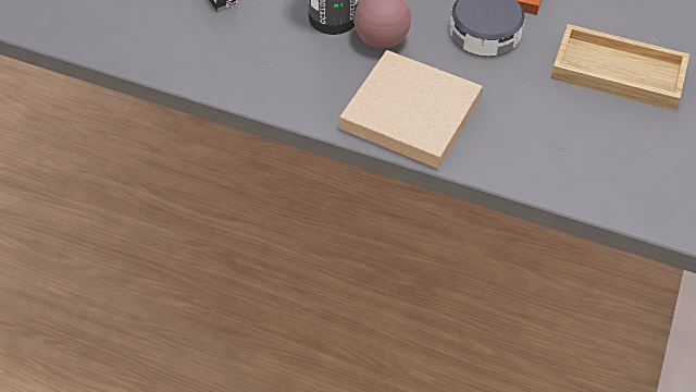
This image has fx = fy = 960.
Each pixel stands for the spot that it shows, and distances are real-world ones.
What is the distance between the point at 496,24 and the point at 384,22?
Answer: 5.2 in
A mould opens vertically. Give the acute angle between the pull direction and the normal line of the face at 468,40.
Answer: 89 deg
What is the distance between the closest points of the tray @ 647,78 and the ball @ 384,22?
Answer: 6.7 in
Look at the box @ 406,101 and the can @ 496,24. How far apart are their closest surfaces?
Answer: 2.2 in
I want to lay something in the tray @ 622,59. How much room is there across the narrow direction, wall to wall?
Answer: 2.3 in
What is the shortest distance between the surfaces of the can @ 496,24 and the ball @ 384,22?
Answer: 1.9 in
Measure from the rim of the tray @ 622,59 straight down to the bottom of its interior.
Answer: 0.6 in
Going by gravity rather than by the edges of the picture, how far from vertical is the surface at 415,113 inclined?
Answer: 90 deg
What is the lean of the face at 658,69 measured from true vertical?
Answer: 90 deg
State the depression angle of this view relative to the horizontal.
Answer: 54 deg
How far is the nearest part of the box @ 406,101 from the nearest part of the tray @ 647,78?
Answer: 3.5 in
